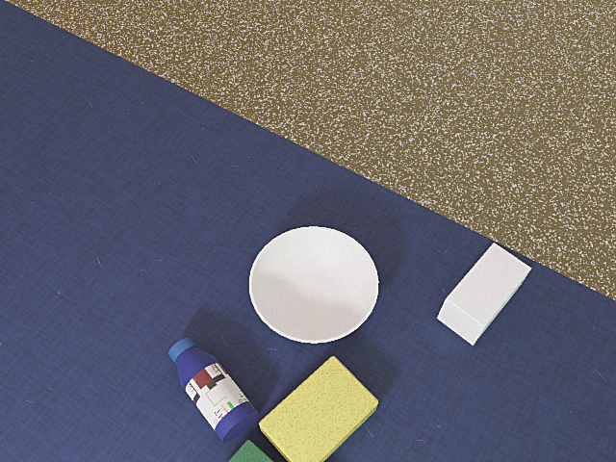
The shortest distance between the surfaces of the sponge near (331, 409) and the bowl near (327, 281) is 0.017 m.
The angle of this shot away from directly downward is 31°.
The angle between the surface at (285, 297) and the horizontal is 5°.
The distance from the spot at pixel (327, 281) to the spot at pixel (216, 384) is 0.195 m.
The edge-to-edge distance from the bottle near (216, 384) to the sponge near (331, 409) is 0.010 m.
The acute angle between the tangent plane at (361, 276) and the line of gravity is 40°.
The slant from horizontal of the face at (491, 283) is 0°.
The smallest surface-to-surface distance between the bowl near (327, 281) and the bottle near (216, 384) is 0.068 m.
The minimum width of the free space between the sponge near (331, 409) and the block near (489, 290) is 0.134 m.
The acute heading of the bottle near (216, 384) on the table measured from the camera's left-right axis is 50°.
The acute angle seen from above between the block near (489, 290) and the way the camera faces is 42°.
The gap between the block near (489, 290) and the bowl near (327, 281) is 0.076 m.
